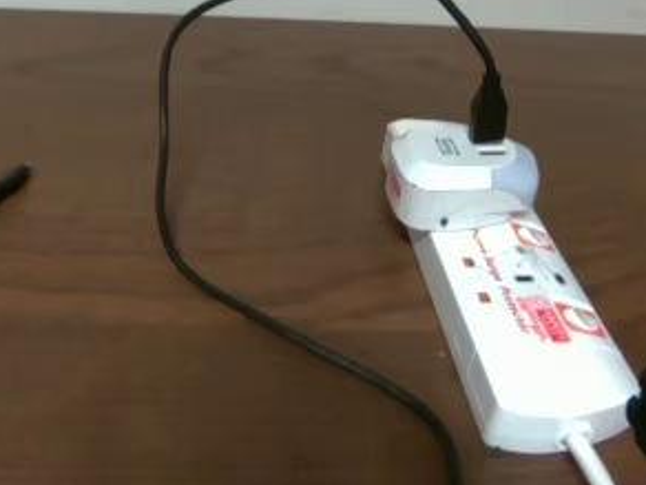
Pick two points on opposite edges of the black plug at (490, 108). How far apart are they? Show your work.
Real size ~ 3.6 cm
Edge pixels: (490, 69), (490, 142)
Size in the image = 142 - 69 = 73 px
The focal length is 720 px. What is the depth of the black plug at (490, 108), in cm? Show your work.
Distance = focal length * real size / size in the image = 720 * 3.6 / 73 = 35.5 cm
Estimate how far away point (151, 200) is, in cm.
39.1
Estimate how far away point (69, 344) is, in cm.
30.5
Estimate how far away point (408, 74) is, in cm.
53.6
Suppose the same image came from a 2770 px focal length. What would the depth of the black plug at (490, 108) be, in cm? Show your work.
Distance = focal length * real size / size in the image = 2770 * 3.6 / 73 = 136.6 cm
